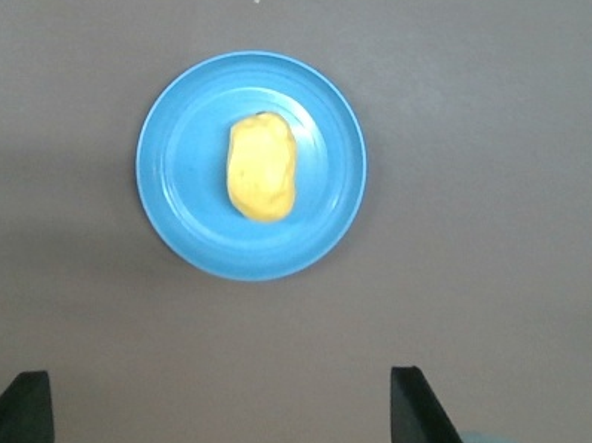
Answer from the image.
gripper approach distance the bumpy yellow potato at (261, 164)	31 cm
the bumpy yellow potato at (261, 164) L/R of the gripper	right
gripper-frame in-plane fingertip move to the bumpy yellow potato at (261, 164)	1 cm to the right, 3 cm up
